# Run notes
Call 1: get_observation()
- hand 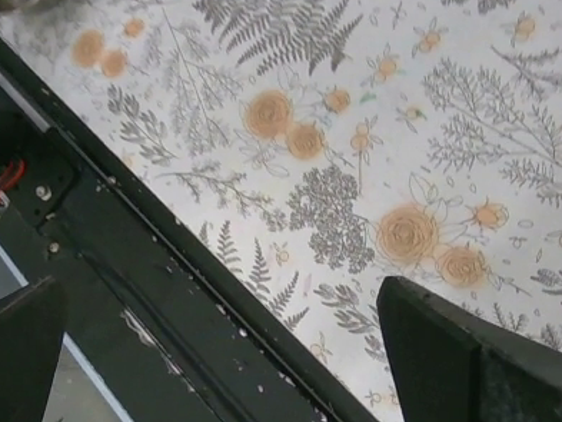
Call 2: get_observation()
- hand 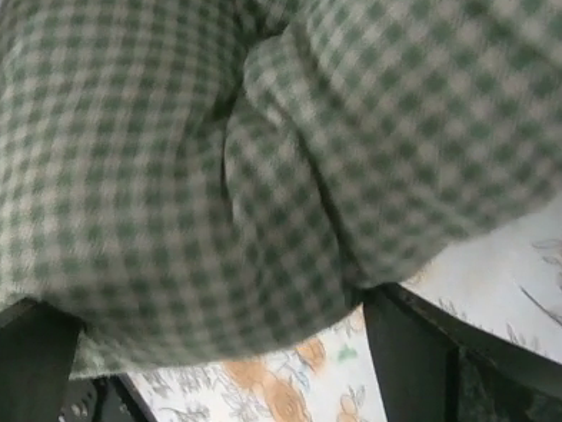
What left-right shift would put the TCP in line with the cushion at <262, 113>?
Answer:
1.1 centimeters right
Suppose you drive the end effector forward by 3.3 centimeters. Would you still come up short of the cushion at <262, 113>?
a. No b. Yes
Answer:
a
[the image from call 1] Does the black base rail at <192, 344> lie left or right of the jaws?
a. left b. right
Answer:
a
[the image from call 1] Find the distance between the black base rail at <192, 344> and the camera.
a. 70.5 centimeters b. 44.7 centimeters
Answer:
b
